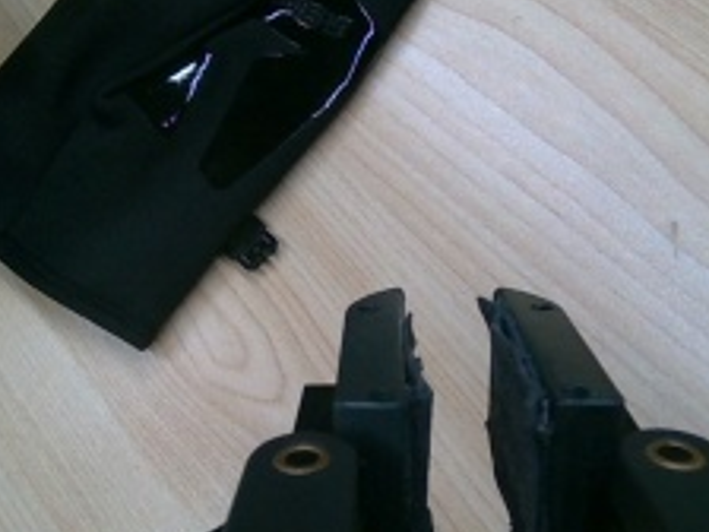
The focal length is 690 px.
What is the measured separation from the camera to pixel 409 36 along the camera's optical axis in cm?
20.5

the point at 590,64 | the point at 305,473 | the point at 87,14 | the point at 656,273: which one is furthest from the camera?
the point at 87,14

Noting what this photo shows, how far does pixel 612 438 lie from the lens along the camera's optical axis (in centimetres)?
7.1

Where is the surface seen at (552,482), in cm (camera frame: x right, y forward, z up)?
(2.2, 7.3, -2.4)

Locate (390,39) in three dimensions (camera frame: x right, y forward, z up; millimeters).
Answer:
(11, 206, 66)

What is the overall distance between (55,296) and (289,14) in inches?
4.03

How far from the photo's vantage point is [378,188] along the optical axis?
7.50 inches

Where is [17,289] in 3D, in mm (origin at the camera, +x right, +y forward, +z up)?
(-96, 201, -7)

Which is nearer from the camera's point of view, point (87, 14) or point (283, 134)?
point (283, 134)

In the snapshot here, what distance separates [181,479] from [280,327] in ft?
0.149

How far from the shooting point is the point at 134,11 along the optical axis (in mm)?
210

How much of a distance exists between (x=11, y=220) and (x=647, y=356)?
170mm

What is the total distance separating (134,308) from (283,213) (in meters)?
0.047

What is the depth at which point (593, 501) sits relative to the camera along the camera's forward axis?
73 mm

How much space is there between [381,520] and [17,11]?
22.6 cm

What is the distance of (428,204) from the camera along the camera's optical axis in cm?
18.6

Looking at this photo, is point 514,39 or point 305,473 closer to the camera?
point 305,473

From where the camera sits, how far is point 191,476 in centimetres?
17.3

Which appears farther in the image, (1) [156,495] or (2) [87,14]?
(2) [87,14]

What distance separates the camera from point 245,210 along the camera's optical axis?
0.189 m

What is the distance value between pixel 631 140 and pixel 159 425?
0.476 ft

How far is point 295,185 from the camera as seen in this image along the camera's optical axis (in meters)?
0.195

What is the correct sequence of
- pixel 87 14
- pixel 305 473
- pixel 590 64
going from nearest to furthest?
pixel 305 473, pixel 590 64, pixel 87 14
